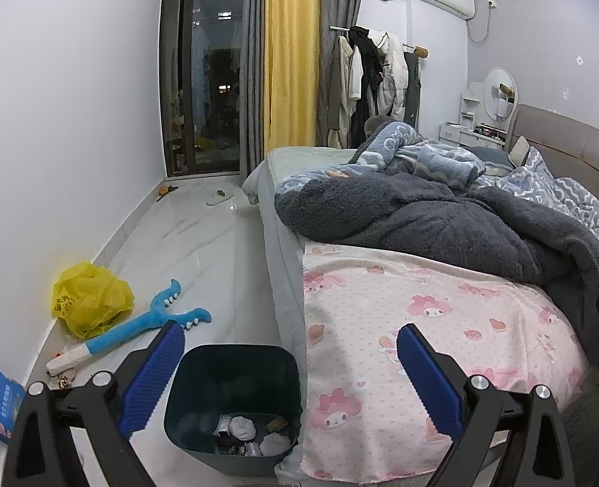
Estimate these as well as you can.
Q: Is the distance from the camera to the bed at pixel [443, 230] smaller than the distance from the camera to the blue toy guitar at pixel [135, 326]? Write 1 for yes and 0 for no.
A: 1
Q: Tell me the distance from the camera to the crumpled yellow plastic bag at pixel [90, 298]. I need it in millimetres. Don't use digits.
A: Seven hundred thirteen millimetres
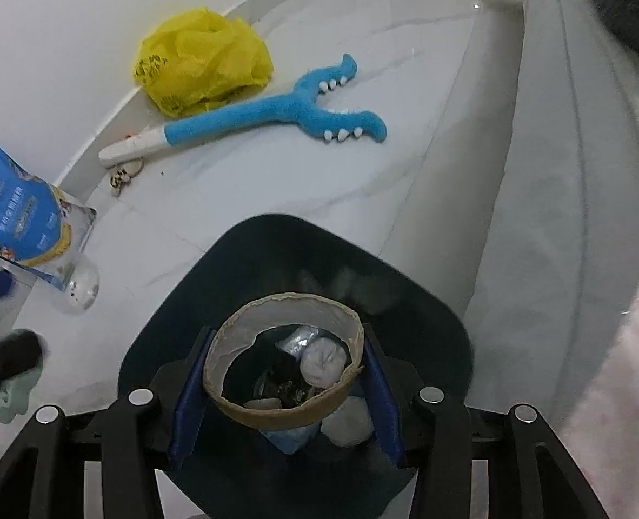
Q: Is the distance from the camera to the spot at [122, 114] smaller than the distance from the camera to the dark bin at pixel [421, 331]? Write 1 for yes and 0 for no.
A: 0
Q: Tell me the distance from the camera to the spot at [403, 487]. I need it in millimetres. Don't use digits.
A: One hundred sixty-seven millimetres
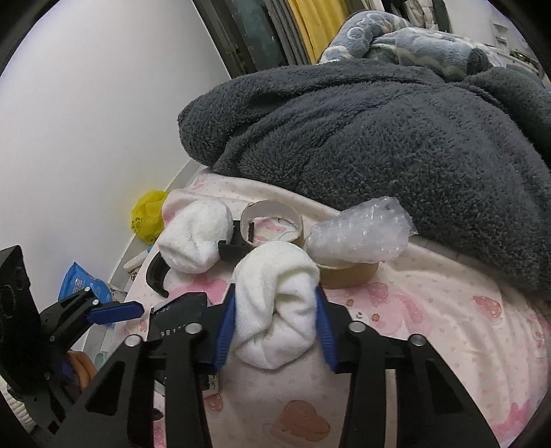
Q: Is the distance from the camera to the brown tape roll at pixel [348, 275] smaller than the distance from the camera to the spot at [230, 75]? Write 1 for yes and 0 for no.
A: 1
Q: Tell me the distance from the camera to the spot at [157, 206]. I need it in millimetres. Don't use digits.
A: Nine hundred eighty-seven millimetres
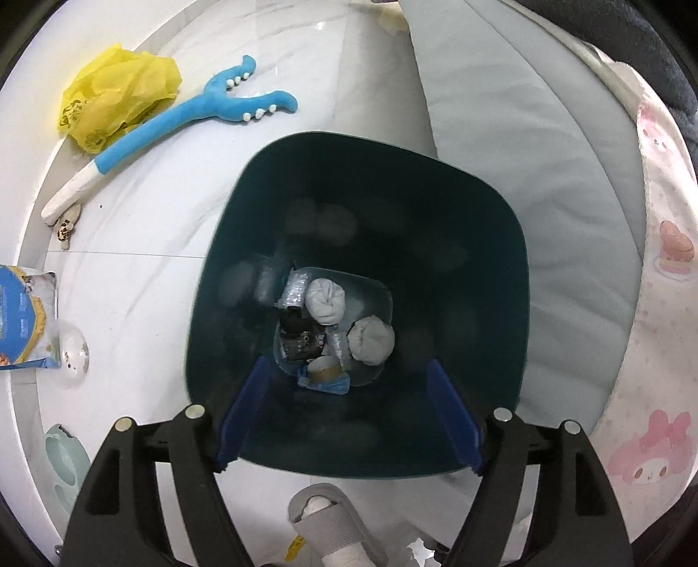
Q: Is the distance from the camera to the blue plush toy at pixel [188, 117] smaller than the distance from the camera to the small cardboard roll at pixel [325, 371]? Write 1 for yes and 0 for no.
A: 0
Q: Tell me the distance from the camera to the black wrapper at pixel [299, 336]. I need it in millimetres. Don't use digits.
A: Three hundred eighty-nine millimetres
